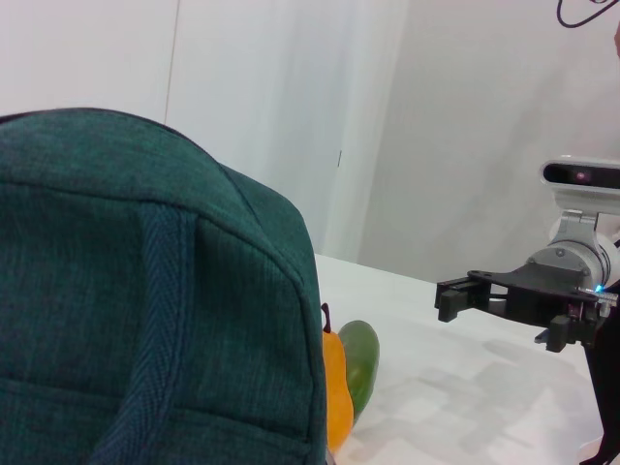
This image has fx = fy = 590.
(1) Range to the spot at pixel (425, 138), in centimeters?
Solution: 165.9 centimeters
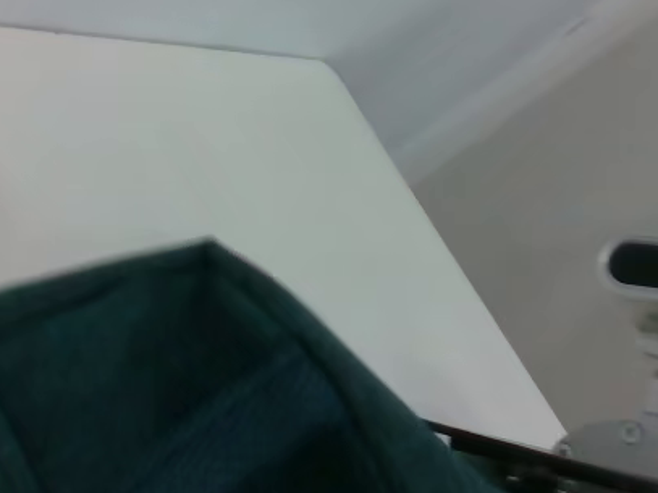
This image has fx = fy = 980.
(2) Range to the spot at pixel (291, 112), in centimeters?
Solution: 79.2 centimeters
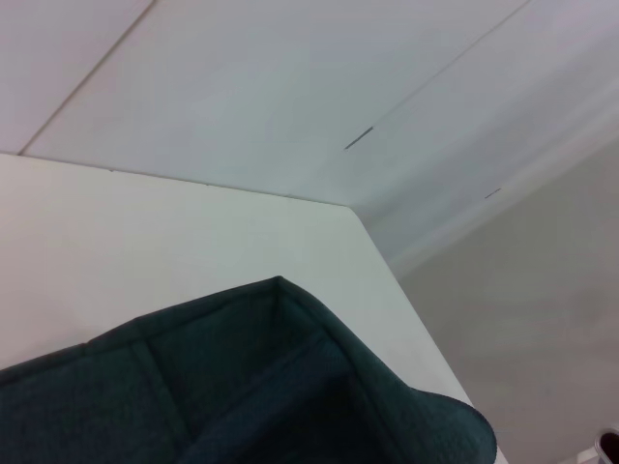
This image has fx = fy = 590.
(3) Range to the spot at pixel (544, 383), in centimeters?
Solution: 157.6 centimeters
